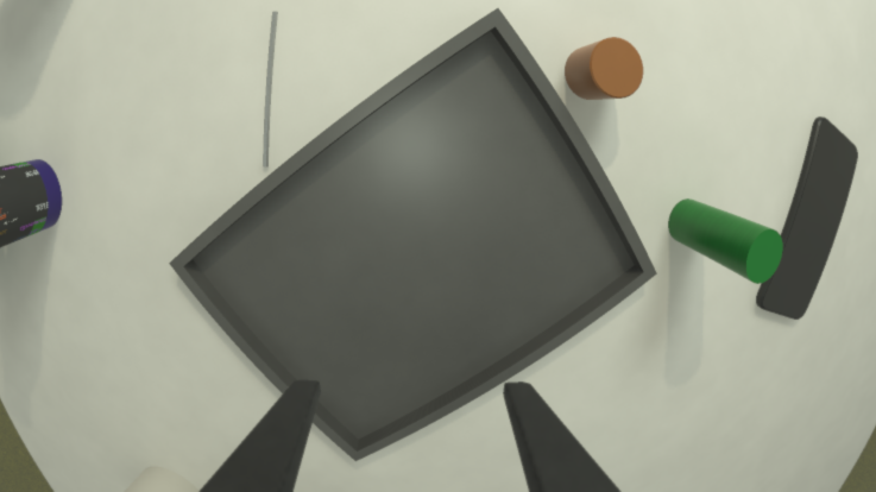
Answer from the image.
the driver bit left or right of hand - left
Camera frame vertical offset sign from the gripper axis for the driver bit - up
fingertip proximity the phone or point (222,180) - point (222,180)
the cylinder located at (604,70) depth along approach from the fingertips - 10.0 centimeters
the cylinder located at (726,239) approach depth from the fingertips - 7.9 centimeters
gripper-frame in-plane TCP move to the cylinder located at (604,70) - right 8.8 centimeters, up 8.7 centimeters
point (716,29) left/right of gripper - right
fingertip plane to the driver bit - 13.1 centimeters
